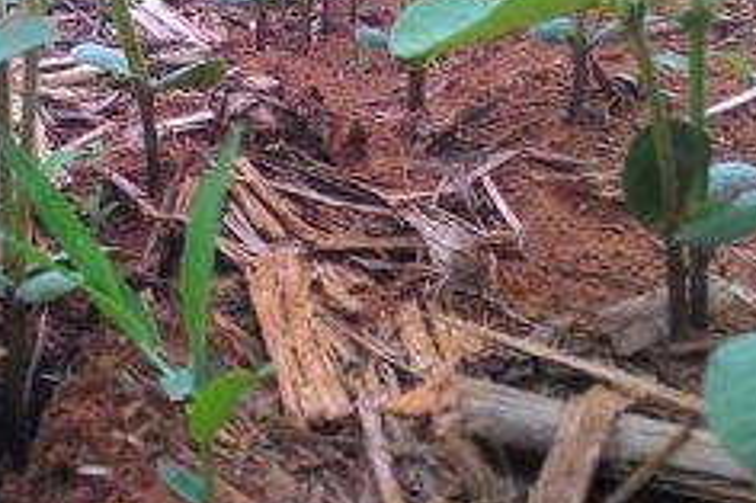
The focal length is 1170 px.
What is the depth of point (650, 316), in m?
0.252
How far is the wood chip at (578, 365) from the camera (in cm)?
23.2
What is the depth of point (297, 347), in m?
0.259
